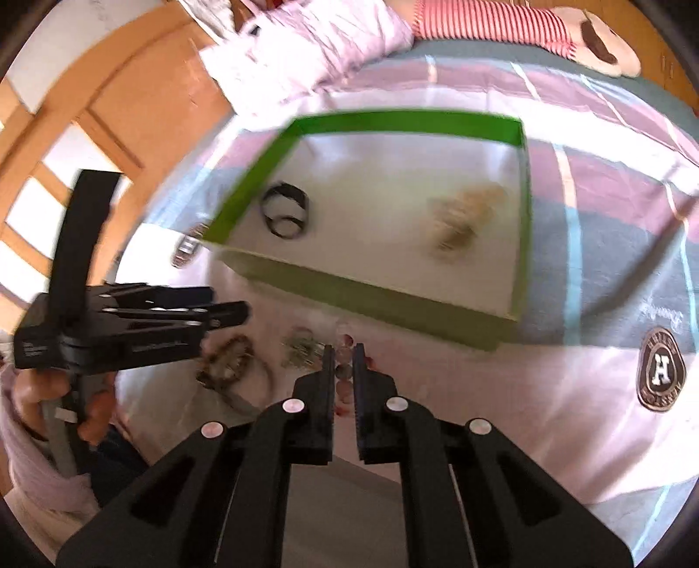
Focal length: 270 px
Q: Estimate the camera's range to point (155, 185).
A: 19.7 inches
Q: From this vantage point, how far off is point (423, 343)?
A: 7.8 inches
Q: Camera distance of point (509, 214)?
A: 8.7 inches
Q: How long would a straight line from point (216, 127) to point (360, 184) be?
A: 23.0 inches
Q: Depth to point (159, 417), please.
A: 9.7 inches
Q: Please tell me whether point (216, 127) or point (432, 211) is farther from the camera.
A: point (216, 127)
